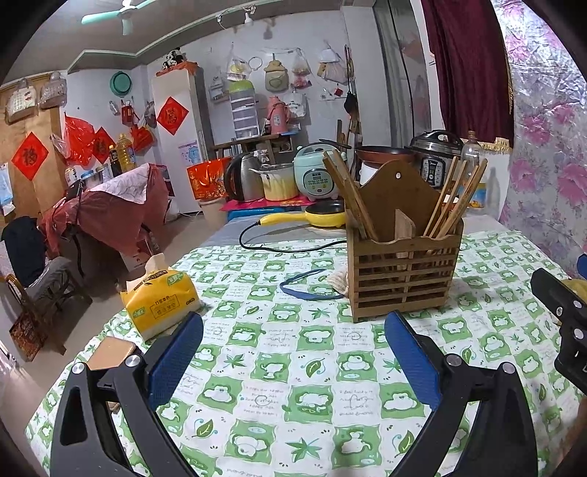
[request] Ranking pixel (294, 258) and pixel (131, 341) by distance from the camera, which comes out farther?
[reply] pixel (294, 258)
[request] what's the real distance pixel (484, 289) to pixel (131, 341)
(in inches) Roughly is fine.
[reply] around 22in
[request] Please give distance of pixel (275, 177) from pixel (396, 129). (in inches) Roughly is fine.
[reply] around 69in
